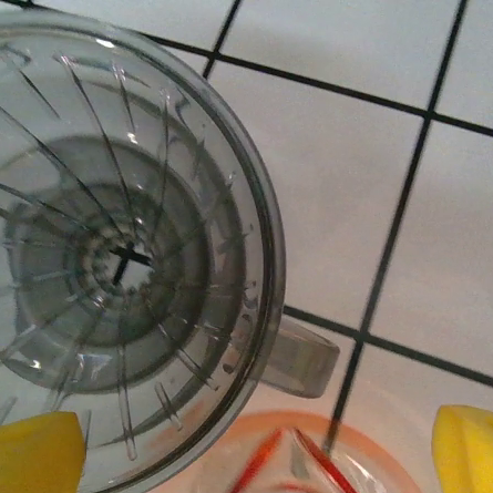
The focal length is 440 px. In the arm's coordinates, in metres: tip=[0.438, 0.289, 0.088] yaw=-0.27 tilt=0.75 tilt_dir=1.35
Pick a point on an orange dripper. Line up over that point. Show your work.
Orange dripper: at (279, 482)
Going straight down, the gripper lands at: (264, 417)
Error right in the picture ≈ 0.004 m
Error up in the picture ≈ -0.023 m
Picture right, in the arm's axes = (cos(yaw), sin(yaw)) = (cos(-0.27), sin(-0.27)) = (0.964, -0.267)
Picture up, in the arm's axes = (-sin(yaw), cos(yaw)) = (0.267, 0.964)
Move = error right × picture right + error up × picture up = 0.004 × (0.964, -0.267) + (-0.023) × (0.267, 0.964) = (-0.002, -0.023) m
Goal = tip + move = (0.438, 0.289) + (-0.002, -0.023) = (0.436, 0.266) m
Distance to move = √((-0.002)² + (-0.023)²) = 0.023 m
Lined up before moving (within 0.02 m)? 0.023 ≥ 0.02, so no
